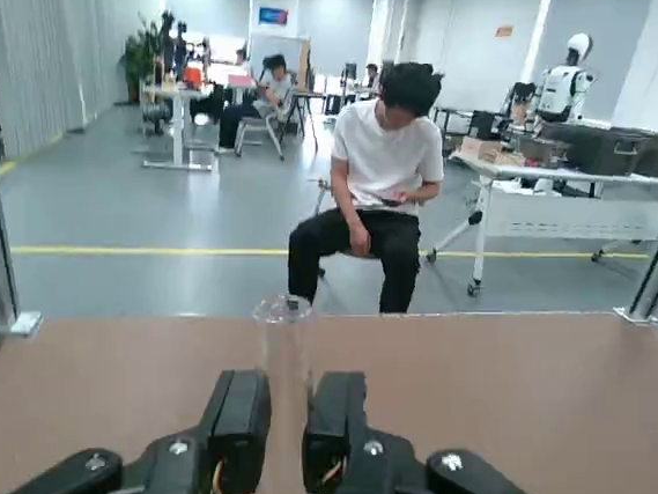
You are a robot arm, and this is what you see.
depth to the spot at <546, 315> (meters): 0.86
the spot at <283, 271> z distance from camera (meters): 2.64
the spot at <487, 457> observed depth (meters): 0.52
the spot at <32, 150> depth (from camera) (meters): 4.30
